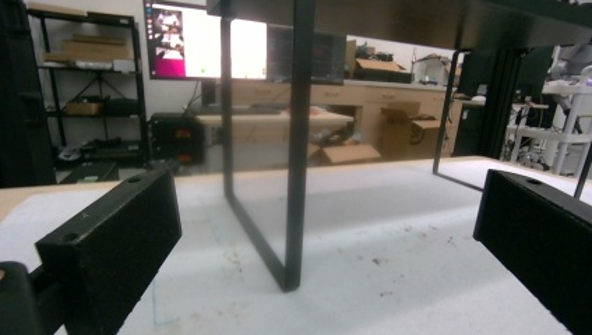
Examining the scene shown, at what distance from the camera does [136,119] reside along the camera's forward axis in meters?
2.705

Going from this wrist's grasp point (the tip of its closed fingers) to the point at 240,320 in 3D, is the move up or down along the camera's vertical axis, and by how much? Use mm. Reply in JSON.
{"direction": "down", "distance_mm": 86}

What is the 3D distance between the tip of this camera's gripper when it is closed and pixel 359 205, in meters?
0.260

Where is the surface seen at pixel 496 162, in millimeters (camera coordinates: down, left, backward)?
(-10, -428, -638)

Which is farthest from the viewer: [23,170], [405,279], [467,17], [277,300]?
[23,170]

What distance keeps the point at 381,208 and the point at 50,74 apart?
307.6 centimetres

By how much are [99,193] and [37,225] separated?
81 mm

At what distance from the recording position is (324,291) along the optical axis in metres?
0.211

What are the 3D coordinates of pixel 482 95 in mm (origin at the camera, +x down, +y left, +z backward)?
(-480, -1255, -2012)

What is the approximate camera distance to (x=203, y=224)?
29.4 centimetres

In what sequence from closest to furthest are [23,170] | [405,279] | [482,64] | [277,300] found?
[277,300], [405,279], [23,170], [482,64]

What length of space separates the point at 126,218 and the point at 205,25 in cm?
165.0

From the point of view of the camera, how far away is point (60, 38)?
244.2 centimetres

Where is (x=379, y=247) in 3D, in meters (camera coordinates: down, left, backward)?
(0.072, -0.075, -0.271)

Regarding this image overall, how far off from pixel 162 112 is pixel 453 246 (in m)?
2.941

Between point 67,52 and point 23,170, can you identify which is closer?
point 23,170

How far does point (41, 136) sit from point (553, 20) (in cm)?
235.0

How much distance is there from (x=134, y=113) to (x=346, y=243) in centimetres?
267.3

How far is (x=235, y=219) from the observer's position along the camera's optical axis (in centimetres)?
30.7

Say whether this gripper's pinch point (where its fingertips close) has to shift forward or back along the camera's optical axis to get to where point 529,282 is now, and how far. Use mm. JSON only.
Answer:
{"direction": "back", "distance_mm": 40}

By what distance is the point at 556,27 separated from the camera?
277mm

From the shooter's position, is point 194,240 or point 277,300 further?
point 194,240

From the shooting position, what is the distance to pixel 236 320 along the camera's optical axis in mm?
182

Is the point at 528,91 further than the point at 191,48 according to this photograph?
Yes

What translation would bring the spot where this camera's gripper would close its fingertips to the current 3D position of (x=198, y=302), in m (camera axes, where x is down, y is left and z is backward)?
(0.081, 0.073, -0.082)

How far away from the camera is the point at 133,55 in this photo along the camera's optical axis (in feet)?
8.214

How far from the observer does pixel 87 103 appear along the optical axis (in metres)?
2.358
